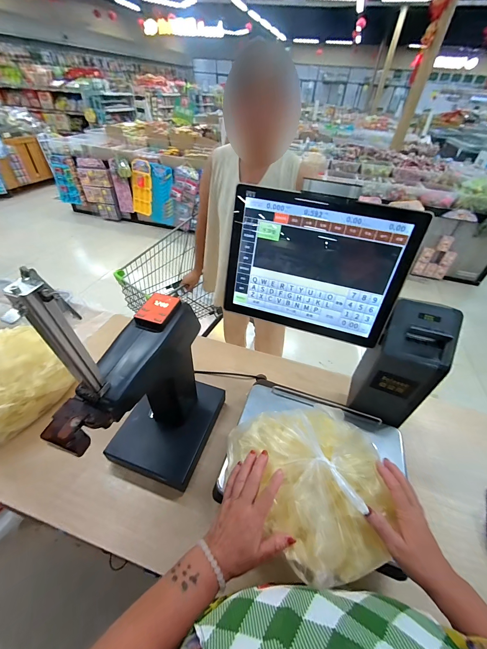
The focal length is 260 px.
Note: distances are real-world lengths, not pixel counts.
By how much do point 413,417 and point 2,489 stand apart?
3.226 ft

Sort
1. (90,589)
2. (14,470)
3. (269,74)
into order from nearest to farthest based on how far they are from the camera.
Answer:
(14,470) → (269,74) → (90,589)

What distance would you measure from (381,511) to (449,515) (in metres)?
0.31

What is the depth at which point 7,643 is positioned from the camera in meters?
0.76

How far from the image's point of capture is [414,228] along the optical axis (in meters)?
0.46

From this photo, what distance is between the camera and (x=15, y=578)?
0.85m

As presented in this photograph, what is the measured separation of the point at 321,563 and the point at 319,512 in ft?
0.18

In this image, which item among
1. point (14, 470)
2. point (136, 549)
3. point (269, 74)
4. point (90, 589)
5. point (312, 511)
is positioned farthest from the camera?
point (90, 589)

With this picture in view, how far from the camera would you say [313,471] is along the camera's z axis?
0.40 meters

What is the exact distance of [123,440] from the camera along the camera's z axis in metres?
0.60

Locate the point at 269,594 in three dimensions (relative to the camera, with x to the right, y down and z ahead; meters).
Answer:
(0.025, 0.261, 0.255)

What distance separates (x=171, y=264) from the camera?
5.485 feet

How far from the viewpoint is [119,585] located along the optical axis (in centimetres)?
81.2

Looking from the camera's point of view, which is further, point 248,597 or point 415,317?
point 415,317

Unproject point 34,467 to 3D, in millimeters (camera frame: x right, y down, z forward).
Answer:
(-477, 327, 604)

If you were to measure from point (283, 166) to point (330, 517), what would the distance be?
0.97 metres

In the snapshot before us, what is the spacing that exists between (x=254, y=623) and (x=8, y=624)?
43.05 inches

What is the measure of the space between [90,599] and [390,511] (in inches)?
37.86

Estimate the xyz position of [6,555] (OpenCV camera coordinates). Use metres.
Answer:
(-0.788, 0.769, 0.879)

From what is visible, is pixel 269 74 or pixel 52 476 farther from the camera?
pixel 269 74

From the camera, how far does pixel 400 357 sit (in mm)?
532

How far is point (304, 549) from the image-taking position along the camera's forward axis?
0.36 metres

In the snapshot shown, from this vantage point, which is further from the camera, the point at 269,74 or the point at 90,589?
the point at 90,589
